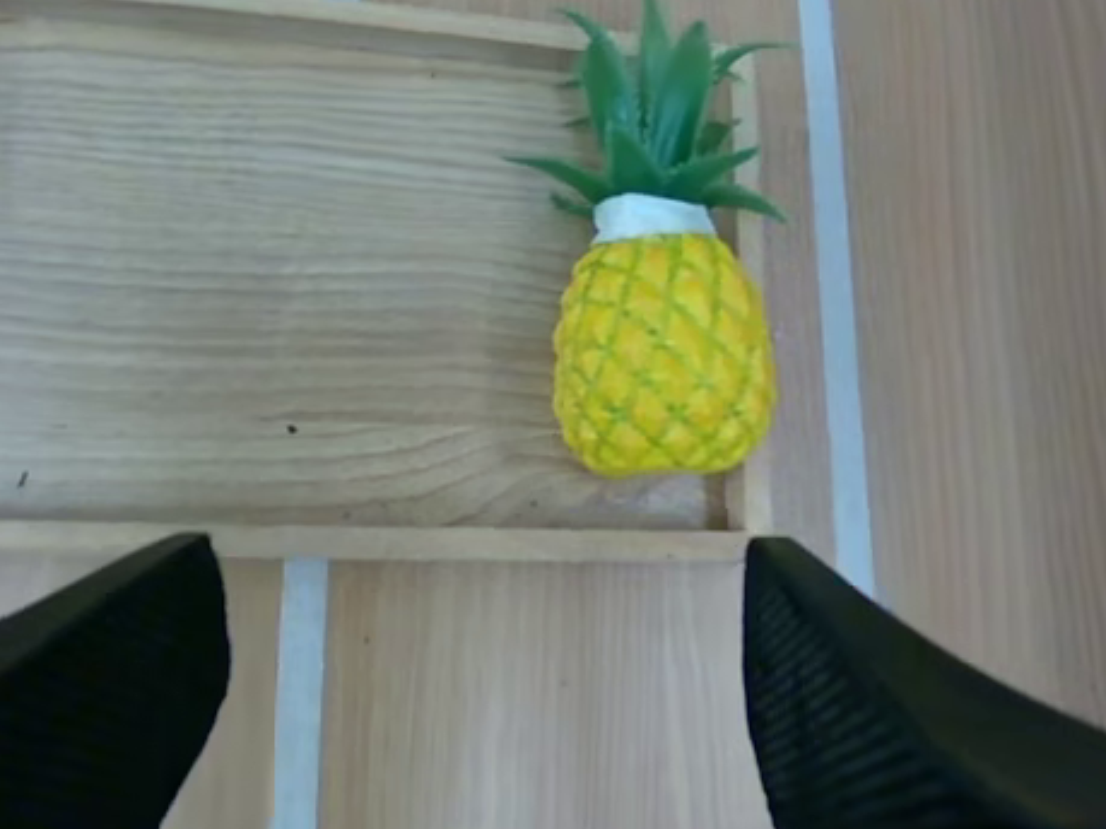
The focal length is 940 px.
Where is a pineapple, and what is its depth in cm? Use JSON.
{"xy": [666, 374], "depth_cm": 22.4}
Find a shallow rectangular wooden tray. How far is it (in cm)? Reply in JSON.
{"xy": [179, 254], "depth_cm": 26.3}
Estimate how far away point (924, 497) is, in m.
0.30
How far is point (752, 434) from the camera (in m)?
0.23
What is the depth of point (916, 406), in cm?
30.8
